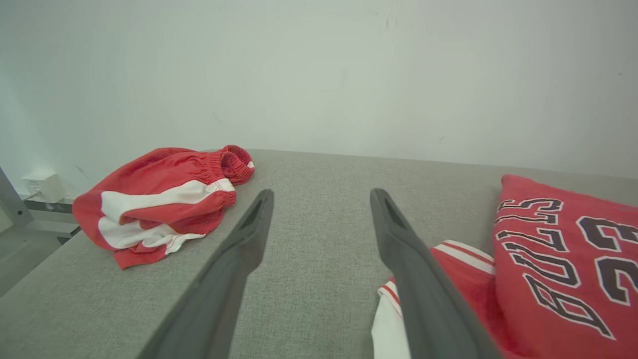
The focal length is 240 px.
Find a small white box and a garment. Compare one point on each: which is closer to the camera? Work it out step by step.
Small white box: pixel (54, 193), depth ~ 69.4 cm
Garment: pixel (153, 207), depth ~ 22.2 cm
Depths: 22.2 < 69.4
Closer to the camera: garment
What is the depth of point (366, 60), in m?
0.538
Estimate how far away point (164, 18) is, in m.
0.510
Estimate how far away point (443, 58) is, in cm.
52.8
